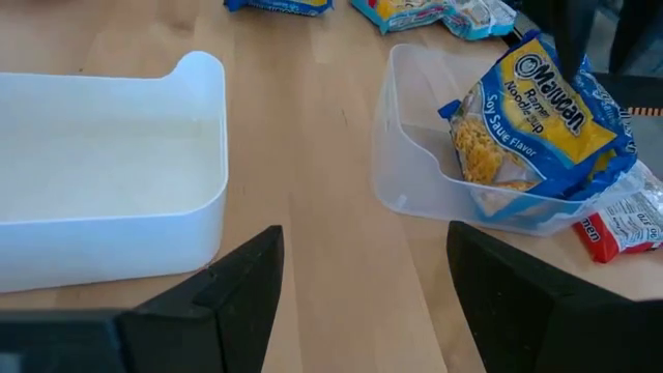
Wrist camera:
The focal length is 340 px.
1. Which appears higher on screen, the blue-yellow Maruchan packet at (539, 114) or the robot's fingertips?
The blue-yellow Maruchan packet at (539, 114).
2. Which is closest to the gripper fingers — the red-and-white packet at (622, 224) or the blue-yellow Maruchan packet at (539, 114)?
The blue-yellow Maruchan packet.
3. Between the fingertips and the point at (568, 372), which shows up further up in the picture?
The fingertips.
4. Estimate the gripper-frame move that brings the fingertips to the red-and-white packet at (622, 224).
Right by 24.5 cm, down by 7.7 cm and forward by 16.7 cm.
